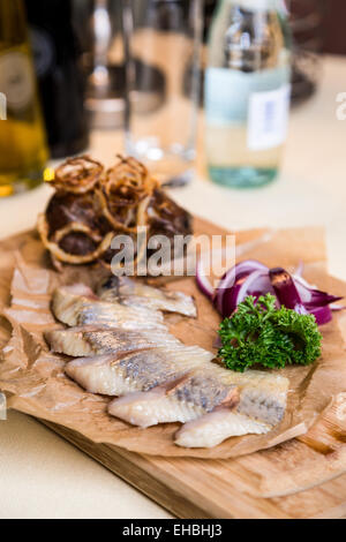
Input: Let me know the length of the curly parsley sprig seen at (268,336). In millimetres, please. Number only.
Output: 55
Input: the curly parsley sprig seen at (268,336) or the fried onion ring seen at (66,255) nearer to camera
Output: curly parsley sprig
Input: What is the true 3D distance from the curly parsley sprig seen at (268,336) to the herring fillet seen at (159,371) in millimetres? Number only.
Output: 65
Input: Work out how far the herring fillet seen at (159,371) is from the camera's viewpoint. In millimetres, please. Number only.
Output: 565
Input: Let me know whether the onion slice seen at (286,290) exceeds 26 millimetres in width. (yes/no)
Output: no
